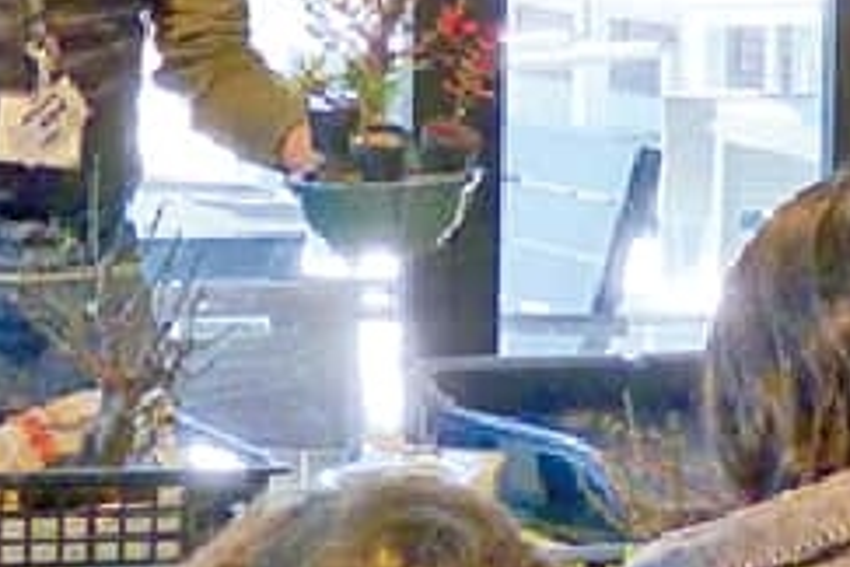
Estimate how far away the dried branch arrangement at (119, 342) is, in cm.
580.8
